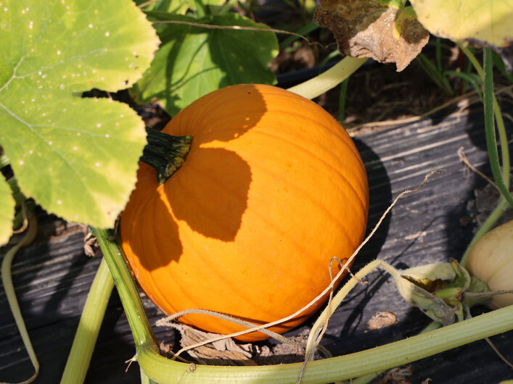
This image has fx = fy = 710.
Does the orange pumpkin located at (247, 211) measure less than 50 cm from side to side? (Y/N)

Y.

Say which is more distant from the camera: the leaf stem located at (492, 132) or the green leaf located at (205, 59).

The green leaf.

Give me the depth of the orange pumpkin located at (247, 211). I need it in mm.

~601 mm.

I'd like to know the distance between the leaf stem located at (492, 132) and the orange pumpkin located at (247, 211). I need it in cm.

~23.5 cm.

